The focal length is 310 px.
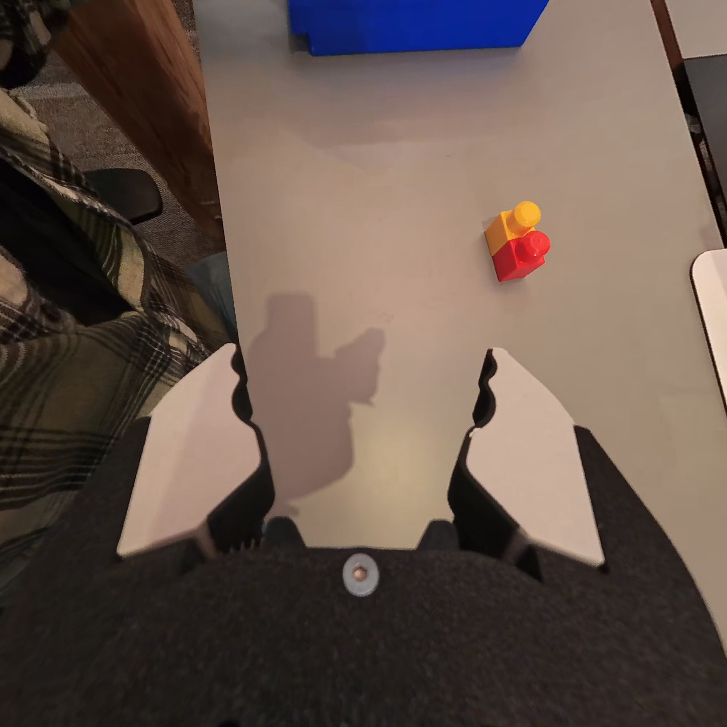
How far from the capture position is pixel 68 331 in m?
0.230

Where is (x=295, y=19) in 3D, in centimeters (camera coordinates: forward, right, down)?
(32.4, -7.2, -36.5)

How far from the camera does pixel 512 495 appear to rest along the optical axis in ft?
0.216

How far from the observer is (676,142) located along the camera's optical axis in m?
0.379

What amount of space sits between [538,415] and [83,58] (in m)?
0.860

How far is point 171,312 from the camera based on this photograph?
0.377m

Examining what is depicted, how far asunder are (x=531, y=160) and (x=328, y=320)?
12.32 inches

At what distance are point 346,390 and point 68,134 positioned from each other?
157.5 cm

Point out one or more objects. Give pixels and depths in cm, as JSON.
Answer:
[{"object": "wooden panel", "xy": [138, 98], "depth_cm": 58.9}, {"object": "orange block", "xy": [509, 224], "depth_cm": 31.2}, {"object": "blue bin", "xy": [413, 23], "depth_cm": 34.1}, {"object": "grey table", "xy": [354, 197], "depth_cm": 35.3}, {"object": "red block", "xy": [519, 255], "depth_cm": 31.1}]

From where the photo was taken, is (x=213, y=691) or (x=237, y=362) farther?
(x=237, y=362)

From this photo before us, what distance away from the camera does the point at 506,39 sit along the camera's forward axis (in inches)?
14.58

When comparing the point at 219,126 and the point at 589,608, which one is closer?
the point at 589,608

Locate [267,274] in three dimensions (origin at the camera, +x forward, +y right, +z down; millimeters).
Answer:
(339, -107, -99)

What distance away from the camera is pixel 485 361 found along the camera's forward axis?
0.385ft

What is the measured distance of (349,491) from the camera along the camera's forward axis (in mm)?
318

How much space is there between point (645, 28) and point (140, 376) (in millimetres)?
734

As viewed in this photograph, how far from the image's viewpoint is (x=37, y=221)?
0.248 meters

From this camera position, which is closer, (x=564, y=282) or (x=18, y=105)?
(x=18, y=105)
